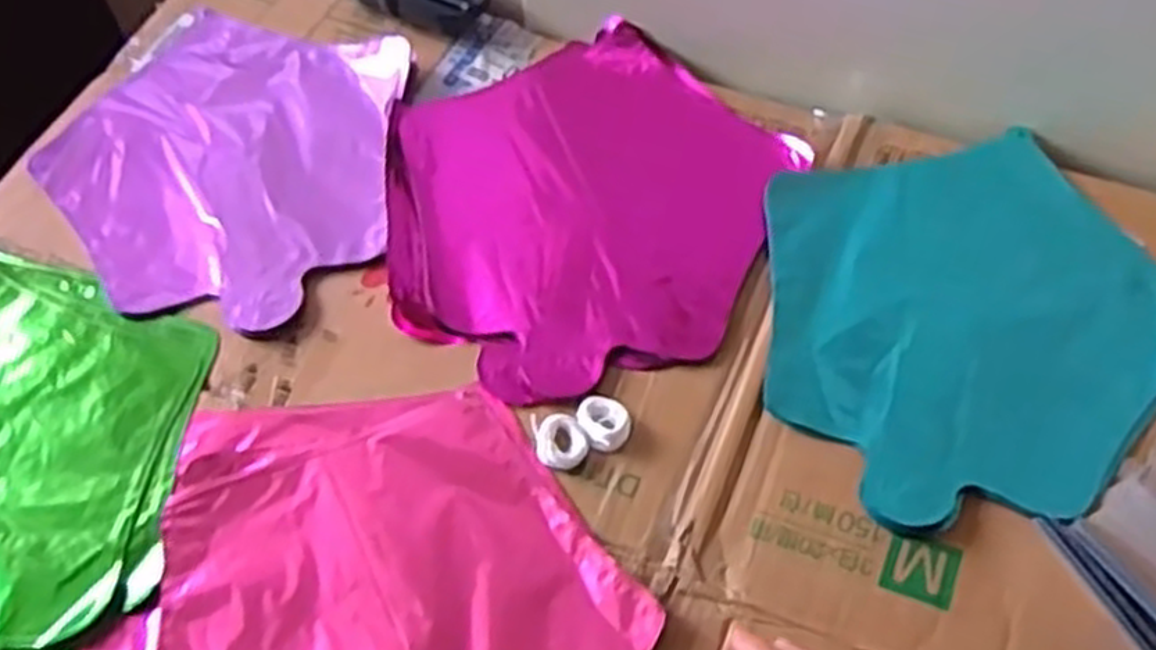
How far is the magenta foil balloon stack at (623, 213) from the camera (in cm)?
60.9
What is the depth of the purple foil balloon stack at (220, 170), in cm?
63.4
